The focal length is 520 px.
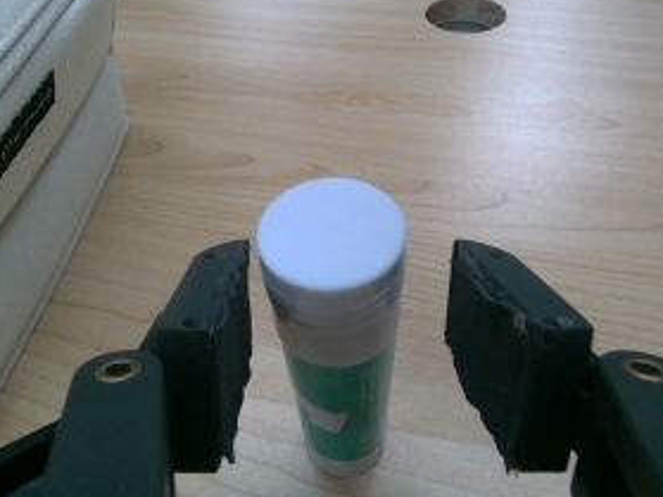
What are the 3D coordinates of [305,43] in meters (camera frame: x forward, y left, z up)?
(0.316, 0.016, 0.125)

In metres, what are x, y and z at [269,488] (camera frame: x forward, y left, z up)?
(0.151, 0.018, -0.071)

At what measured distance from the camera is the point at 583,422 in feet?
0.243

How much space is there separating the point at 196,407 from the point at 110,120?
0.643 feet

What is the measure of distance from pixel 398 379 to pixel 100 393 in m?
0.122

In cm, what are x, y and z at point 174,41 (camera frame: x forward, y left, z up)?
(32.6, 10.1, 13.3)

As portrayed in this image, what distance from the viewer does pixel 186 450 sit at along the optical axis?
7.6 centimetres

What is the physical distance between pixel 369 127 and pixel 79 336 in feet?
0.535

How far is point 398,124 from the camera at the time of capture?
0.259m

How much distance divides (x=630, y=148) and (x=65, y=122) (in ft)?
0.783

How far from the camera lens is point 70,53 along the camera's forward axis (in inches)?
6.60

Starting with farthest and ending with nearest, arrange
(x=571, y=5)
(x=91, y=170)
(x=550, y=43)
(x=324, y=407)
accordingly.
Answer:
(x=571, y=5) → (x=550, y=43) → (x=91, y=170) → (x=324, y=407)

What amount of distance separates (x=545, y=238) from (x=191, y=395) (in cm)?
17.2

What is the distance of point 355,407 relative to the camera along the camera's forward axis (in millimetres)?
118

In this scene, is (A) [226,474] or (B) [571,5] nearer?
(A) [226,474]

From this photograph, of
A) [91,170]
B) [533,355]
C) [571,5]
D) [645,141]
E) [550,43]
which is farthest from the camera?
[571,5]

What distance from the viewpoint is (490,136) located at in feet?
0.821

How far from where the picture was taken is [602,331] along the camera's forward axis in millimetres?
180

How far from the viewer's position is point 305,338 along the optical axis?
8.8 centimetres

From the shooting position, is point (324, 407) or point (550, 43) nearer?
point (324, 407)

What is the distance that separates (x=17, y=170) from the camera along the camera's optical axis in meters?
0.151

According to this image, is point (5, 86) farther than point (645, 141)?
No

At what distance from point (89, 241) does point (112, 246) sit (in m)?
0.012
